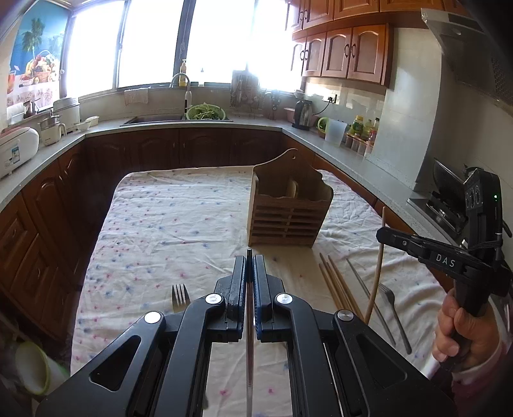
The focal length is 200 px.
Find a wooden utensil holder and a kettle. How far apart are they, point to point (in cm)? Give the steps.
Wooden utensil holder: pixel (291, 199), depth ≈ 33.8 cm
Kettle: pixel (303, 106), depth ≈ 132.5 cm
Difference in the image plane ≈ 85.7 cm
Depth difference = 132.5 − 33.8 = 98.7 cm
Straight-line distance = √(difference in the image plane² + depth difference²) = √(85.7² + 98.7²) = 130.7 cm
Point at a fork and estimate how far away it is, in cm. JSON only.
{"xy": [387, 291], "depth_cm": 29.9}
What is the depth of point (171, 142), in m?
1.196
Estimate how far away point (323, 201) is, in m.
0.346
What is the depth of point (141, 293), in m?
0.266
